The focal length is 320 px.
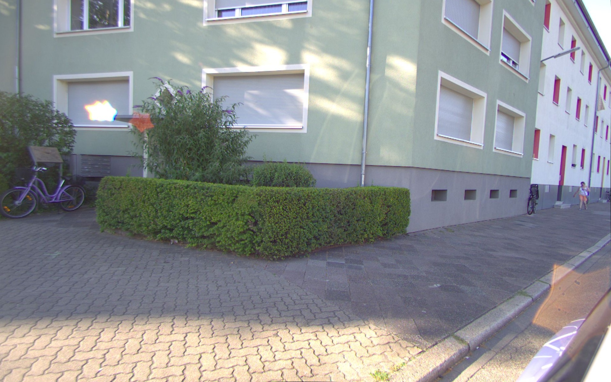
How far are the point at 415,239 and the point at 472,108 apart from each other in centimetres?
560

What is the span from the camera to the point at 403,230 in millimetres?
7245

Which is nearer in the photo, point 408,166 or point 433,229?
point 408,166

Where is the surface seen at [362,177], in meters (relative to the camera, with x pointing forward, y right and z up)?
(7.79, 1.50, 0.24)

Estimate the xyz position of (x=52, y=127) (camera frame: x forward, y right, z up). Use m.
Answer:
(8.21, -6.45, 1.49)

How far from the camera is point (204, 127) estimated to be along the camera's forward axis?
6.49 meters

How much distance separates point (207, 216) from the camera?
5.02 m

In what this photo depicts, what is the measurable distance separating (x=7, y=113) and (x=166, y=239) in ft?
17.0

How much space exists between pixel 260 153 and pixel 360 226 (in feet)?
12.1

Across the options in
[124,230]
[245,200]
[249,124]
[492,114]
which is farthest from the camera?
[492,114]

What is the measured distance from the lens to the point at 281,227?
4.89 m

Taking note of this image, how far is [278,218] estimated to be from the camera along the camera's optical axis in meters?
4.79

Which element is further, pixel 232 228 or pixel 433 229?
pixel 433 229

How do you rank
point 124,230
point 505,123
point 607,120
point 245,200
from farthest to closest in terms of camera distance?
point 607,120 → point 505,123 → point 124,230 → point 245,200

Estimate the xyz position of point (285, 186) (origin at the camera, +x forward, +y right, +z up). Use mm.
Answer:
(5304, -270, 21)

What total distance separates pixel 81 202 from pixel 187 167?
158 inches

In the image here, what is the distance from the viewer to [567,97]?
17696mm

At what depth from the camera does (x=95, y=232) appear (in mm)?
5828

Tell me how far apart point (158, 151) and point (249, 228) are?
2938mm

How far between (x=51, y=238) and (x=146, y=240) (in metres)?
1.49

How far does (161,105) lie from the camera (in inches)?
237

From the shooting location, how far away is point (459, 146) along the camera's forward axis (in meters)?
9.08
